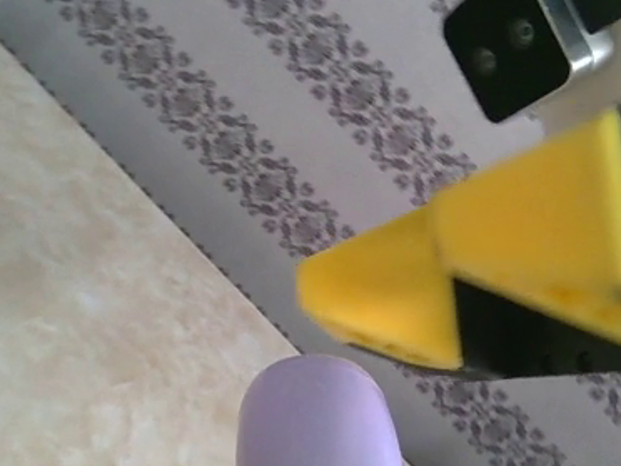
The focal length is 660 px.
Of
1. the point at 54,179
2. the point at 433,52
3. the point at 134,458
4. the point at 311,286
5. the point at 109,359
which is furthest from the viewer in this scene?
the point at 433,52

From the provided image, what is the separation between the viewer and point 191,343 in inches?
20.45

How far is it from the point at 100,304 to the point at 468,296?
32.7 cm

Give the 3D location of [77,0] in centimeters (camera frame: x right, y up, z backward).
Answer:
(-23.5, 23.2, -68.9)

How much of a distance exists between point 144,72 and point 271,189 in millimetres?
175

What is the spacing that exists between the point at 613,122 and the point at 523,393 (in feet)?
1.980

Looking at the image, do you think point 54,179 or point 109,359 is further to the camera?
point 54,179

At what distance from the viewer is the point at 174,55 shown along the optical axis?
0.679 m

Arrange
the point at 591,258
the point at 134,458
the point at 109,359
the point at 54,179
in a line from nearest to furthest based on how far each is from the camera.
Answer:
the point at 591,258 → the point at 134,458 → the point at 109,359 → the point at 54,179

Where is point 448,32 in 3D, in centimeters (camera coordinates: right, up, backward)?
(4.7, 6.7, -22.8)

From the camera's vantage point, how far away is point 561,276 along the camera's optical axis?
0.120 metres

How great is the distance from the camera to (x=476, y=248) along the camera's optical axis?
127mm

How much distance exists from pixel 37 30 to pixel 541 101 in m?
0.630

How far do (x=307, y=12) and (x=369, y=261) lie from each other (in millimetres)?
486

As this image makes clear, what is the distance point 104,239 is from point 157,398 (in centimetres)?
15.3

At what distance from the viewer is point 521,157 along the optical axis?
126mm

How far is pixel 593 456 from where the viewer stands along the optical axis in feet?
2.191

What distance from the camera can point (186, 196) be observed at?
0.708 m

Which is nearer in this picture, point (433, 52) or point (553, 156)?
point (553, 156)

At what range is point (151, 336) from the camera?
1.601 feet

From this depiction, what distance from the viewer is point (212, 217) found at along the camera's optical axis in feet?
2.318

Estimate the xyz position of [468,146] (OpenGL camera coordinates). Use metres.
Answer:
(0.150, 0.081, -0.632)
